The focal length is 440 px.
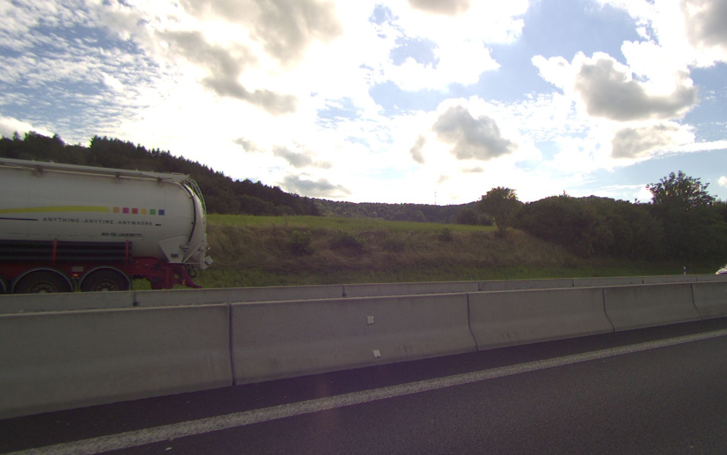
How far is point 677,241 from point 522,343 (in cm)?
5422

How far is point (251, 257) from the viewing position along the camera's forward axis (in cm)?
1473

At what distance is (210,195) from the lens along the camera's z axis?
43.7 feet

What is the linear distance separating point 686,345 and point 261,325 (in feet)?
21.8

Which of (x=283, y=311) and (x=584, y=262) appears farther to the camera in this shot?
(x=584, y=262)

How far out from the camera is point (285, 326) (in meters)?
5.18

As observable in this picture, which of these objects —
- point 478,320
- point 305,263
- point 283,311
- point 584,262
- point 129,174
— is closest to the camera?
point 283,311

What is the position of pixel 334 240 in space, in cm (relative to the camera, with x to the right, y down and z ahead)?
(-186, 85, 2856)

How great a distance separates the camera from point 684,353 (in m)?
6.40

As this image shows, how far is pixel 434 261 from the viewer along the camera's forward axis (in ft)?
100

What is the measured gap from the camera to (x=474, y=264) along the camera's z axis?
32403 mm

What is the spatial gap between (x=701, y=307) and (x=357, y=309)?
30.4ft

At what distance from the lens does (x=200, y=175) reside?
43.3 ft

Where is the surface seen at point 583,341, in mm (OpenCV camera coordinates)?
(3570, 1776, 6967)

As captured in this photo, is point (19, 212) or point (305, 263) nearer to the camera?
point (19, 212)

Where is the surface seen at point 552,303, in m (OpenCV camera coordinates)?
(3.33, 1.28, 7.61)

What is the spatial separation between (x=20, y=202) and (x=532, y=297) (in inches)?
467

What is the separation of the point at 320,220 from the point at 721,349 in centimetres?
2816

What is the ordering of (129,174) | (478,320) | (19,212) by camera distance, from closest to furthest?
(478,320) → (19,212) → (129,174)

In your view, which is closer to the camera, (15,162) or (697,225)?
(15,162)

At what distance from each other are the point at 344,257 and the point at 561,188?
3091 centimetres

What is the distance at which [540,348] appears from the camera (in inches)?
254

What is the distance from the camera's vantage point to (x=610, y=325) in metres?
8.15
